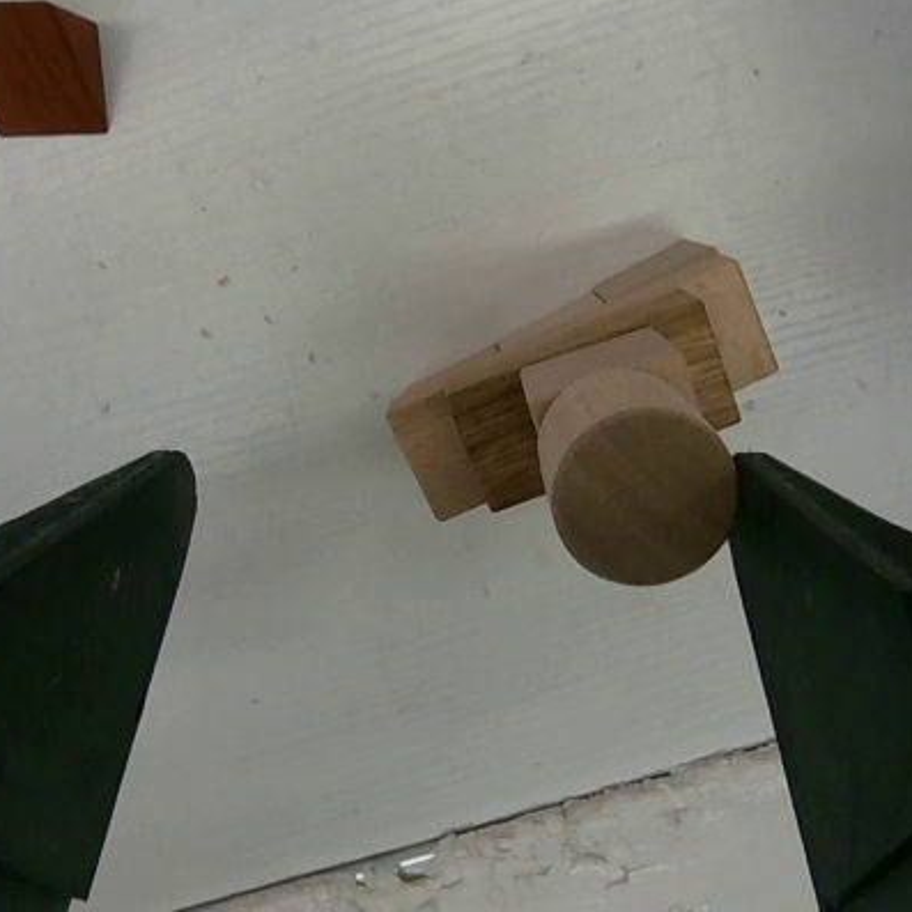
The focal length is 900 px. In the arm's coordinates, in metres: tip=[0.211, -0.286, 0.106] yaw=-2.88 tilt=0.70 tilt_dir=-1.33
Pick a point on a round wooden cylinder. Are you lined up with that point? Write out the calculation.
Round wooden cylinder: pixel (635, 465)
Spot straight below the gripper: (455, 446)
Error right in the picture: about 0.028 m
Error up in the picture: about 0.012 m, ignoring height (the point only appears below the landing spot because of the viewpoint)
Picture right, in the arm's axes = (cos(yaw), sin(yaw)) = (cos(-2.88), sin(-2.88)) = (-0.966, -0.259)
Picture up, in the arm's axes = (-sin(yaw), cos(yaw)) = (0.259, -0.966)
Move = error right * picture right + error up * picture up = 0.028 * (-0.966, -0.259) + 0.012 * (0.259, -0.966) = (-0.024, -0.019) m
Goal = tip + move = (0.211, -0.286) + (-0.024, -0.019) = (0.187, -0.305) m
Distance to move = sqrt((-0.024)^2 + (-0.019)^2) = 0.031 m
Lined up (within 0.02 m)? 0.031 >= 0.02, so no
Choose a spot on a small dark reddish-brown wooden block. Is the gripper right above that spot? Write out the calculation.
Small dark reddish-brown wooden block: pixel (28, 56)
Spot straight below the gripper: (455, 446)
Error right in the picture: about -0.104 m
Error up in the picture: about 0.090 m
Picture right, in the arm's axes = (cos(yaw), sin(yaw)) = (cos(-2.88), sin(-2.88)) = (-0.966, -0.259)
Picture up, in the arm's axes = (-sin(yaw), cos(yaw)) = (0.259, -0.966)
Move = error right * picture right + error up * picture up = -0.104 * (-0.966, -0.259) + 0.090 * (0.259, -0.966) = (0.124, -0.060) m
Goal = tip + move = (0.211, -0.286) + (0.124, -0.060) = (0.335, -0.346) m
Distance to move = sqrt(0.124^2 + (-0.060)^2) = 0.138 m
Lined up (within 0.02 m)? 0.138 >= 0.02, so no
